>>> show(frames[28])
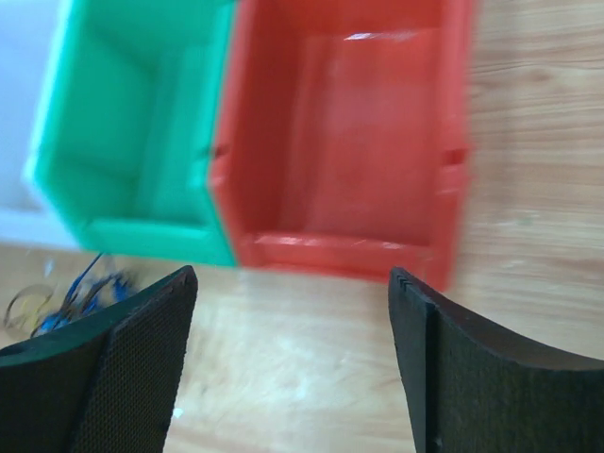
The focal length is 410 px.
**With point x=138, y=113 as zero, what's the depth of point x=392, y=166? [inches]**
-2.1 inches

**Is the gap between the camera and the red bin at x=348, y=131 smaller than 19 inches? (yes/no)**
yes

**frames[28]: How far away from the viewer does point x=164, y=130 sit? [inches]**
12.4 inches

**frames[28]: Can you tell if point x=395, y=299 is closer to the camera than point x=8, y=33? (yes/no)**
yes

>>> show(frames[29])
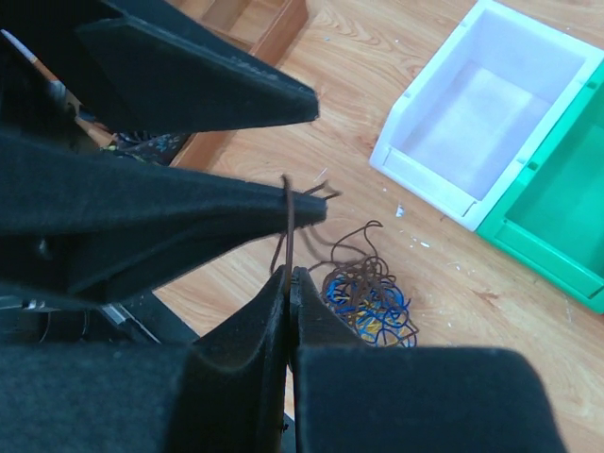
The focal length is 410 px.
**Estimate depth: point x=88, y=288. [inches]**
4.7 inches

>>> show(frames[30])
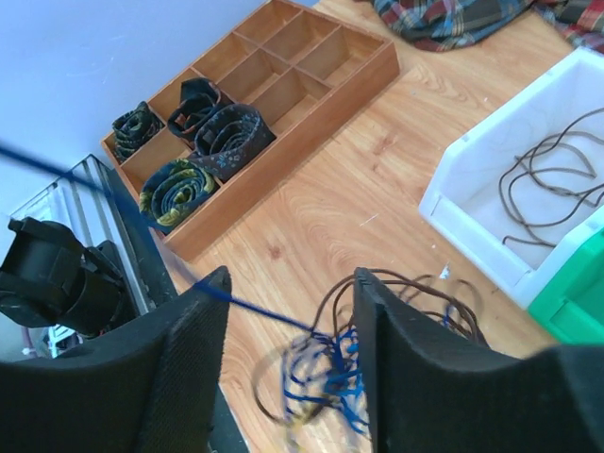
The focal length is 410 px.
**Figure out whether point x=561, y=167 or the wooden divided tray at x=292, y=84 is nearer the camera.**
point x=561, y=167

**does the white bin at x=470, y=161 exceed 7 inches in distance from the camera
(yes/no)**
yes

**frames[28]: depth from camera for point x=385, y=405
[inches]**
9.2 inches

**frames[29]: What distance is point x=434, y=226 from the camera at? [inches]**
15.9 inches

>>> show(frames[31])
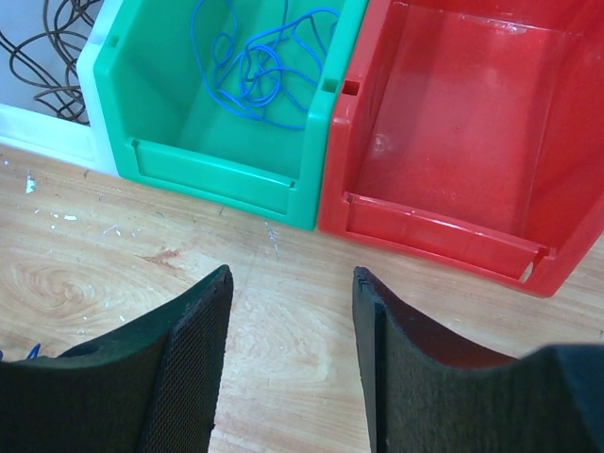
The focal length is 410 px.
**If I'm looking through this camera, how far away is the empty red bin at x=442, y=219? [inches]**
7.5 inches

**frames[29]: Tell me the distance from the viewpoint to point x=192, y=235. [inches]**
4.8 inches

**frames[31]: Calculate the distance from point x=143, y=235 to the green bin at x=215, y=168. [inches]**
3.2 inches

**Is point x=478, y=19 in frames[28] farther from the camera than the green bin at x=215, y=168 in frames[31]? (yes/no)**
yes

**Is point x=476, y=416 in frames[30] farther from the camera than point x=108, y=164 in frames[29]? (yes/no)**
no

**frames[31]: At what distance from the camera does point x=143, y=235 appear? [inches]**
10.3 inches

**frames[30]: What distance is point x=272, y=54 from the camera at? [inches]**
21.3 inches

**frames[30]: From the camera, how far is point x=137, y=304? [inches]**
18.6 inches

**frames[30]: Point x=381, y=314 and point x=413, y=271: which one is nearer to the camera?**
point x=381, y=314

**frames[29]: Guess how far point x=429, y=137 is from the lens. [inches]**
16.8 inches

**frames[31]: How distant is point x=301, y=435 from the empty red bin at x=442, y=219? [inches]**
5.5 inches

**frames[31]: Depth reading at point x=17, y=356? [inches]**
10.1 inches

